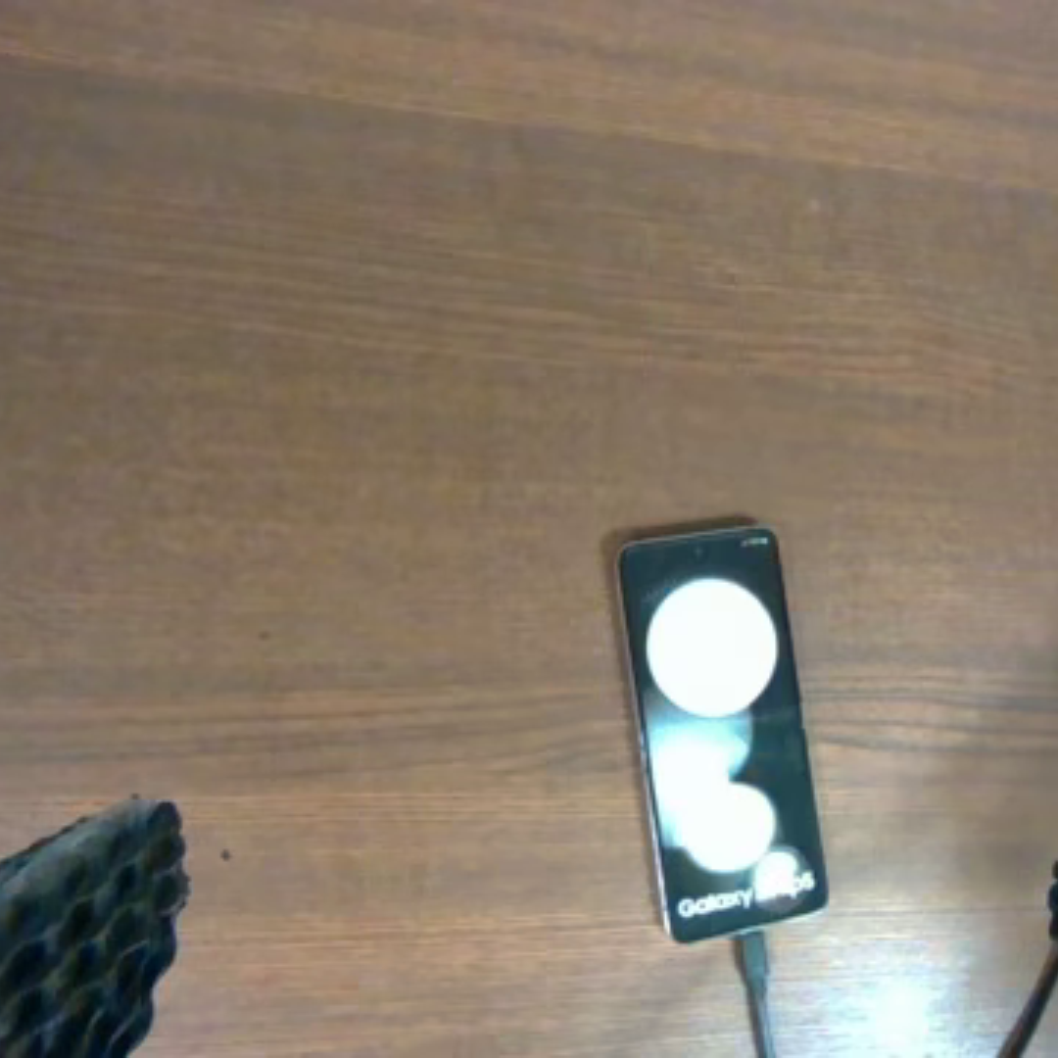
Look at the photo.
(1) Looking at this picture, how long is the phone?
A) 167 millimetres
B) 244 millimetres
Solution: A)
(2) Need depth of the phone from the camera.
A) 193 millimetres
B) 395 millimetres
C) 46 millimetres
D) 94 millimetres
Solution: B)
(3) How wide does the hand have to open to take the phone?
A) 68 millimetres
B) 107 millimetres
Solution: A)
